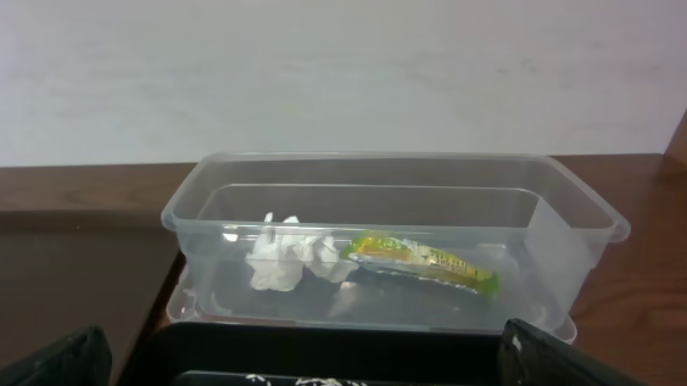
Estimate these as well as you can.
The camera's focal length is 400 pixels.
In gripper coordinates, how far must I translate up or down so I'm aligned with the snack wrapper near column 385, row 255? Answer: down by 74 mm
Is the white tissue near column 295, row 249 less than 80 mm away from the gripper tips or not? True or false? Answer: false
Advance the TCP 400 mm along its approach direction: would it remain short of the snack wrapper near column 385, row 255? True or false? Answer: false
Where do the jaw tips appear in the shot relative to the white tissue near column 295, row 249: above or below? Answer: below
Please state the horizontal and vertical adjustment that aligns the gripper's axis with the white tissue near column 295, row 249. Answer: left by 2 mm / down by 70 mm
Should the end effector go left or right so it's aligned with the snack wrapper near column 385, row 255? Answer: right
